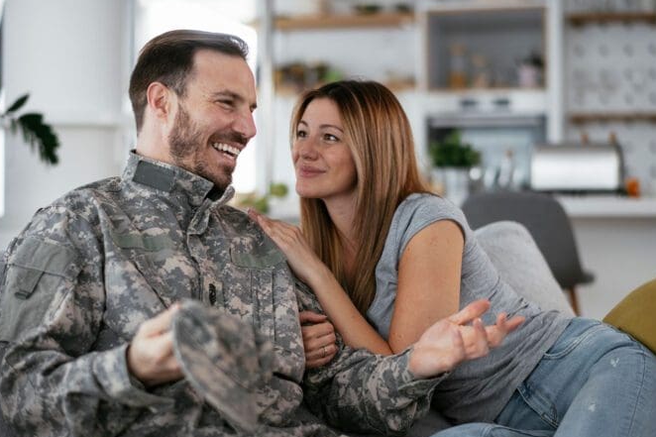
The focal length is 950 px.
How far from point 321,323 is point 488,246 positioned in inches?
30.5

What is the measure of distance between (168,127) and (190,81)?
9cm

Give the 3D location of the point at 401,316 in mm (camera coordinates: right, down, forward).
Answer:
(148, 197, 1912)

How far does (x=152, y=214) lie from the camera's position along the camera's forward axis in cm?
172

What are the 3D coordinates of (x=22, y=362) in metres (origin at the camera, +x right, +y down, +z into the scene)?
(-0.46, 0.22, 1.45)

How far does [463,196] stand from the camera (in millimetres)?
4880

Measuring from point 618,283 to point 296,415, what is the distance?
11.9 feet

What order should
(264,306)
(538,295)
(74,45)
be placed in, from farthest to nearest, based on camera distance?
(74,45) > (538,295) > (264,306)

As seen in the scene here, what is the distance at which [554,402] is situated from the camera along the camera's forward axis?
192 centimetres

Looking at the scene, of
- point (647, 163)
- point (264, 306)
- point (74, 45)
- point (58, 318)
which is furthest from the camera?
point (647, 163)

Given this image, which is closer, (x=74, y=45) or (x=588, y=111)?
(x=74, y=45)

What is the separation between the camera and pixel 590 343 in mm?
1930

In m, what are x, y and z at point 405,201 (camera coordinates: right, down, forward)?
(0.17, -0.04, 2.09)

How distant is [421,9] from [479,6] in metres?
0.48

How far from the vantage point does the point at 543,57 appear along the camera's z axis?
7.81 meters

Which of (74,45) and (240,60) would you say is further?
(74,45)

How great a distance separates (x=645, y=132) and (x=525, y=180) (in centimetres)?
108

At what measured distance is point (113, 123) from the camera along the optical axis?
4.43 m

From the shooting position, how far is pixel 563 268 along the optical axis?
159 inches

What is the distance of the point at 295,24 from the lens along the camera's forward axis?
838cm

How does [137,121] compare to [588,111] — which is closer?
[137,121]

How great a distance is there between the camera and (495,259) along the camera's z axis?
2.45m

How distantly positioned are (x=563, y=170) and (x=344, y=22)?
3671 mm
